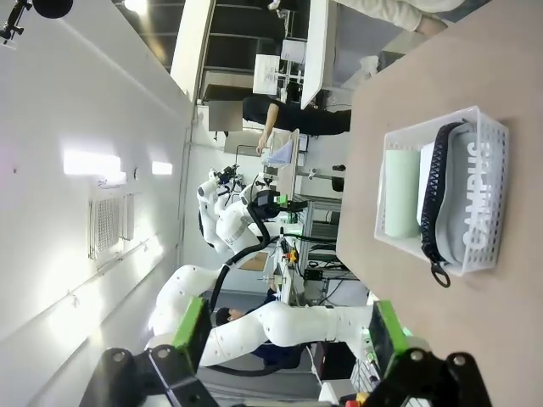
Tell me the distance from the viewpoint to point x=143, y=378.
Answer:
3.6 inches.
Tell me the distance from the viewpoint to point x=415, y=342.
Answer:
3.7 inches.
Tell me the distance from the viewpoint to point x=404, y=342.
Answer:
3.8 inches.
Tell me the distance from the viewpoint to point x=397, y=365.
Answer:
3.3 inches.
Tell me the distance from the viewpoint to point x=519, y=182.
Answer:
9.7 inches.
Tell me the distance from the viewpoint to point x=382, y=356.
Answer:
4.1 inches.
